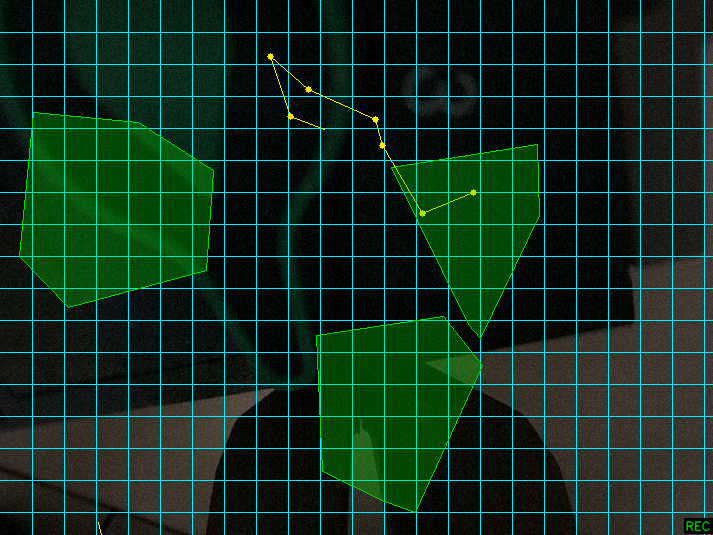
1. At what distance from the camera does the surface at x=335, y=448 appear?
~74 mm
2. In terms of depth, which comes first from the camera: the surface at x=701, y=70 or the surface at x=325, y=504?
the surface at x=325, y=504
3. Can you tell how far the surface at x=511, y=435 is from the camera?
~77 mm
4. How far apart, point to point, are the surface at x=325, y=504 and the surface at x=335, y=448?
~8 mm
